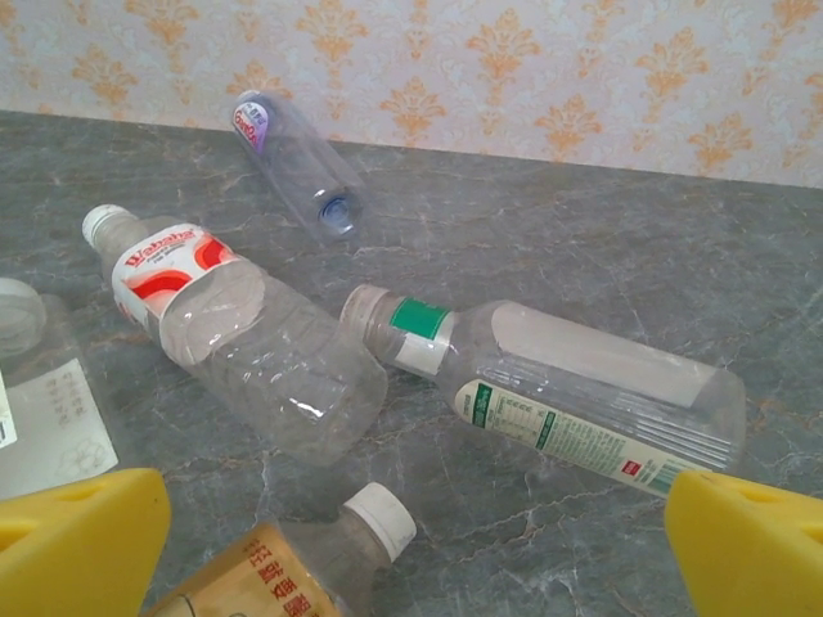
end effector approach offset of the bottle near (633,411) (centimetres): 11.4
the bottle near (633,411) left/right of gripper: right
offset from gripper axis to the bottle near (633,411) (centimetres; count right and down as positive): 9.8, 7.0
